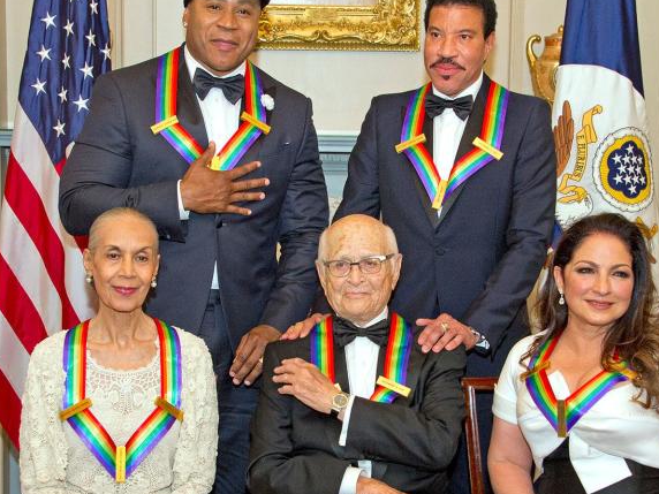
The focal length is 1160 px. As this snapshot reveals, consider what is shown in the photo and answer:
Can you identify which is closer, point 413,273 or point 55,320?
point 413,273

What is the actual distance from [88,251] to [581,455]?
1270 millimetres

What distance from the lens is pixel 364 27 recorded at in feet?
14.7

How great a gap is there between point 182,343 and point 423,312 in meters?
0.70

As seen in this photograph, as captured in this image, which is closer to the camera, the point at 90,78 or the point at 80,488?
the point at 80,488

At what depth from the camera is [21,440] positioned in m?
2.77

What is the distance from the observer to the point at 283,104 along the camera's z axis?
3.18 meters

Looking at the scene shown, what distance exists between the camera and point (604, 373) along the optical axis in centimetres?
259

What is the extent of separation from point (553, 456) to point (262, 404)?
2.32 ft

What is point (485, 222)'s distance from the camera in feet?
10.3

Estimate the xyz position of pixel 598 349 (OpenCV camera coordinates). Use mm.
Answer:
(624, 238, 2667)

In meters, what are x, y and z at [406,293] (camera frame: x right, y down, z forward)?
(0.21, 0.13, 3.22)

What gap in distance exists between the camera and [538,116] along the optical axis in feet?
10.5

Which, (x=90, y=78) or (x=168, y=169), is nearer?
(x=168, y=169)

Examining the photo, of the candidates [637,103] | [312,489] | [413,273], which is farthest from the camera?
[637,103]

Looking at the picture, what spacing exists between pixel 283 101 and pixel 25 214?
1302mm

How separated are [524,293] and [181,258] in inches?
36.0

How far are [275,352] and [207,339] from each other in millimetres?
309

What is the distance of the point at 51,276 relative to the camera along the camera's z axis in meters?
4.11

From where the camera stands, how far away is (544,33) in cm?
451

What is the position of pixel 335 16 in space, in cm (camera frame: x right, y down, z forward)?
(2, -89, 448)

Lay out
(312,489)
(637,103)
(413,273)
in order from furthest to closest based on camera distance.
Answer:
1. (637,103)
2. (413,273)
3. (312,489)

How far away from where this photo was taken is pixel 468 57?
309cm
